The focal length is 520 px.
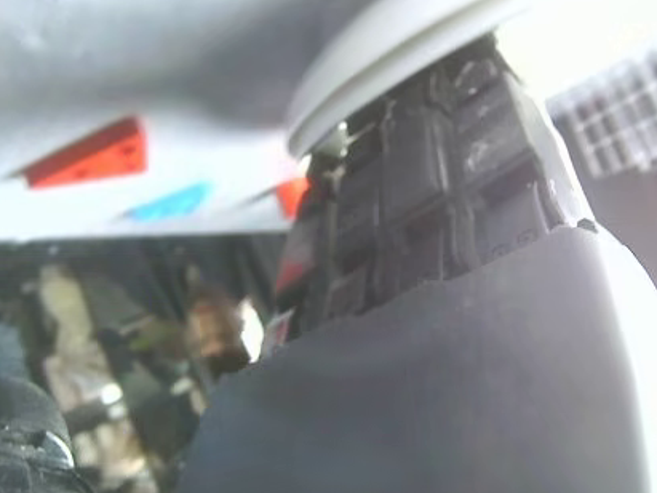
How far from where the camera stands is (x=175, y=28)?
15.5 centimetres

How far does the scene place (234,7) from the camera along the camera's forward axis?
157mm

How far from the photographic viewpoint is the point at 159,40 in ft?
0.519

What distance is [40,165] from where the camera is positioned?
0.208m

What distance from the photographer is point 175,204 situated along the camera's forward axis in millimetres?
357

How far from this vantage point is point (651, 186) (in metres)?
0.857

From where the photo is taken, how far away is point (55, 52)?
141 millimetres
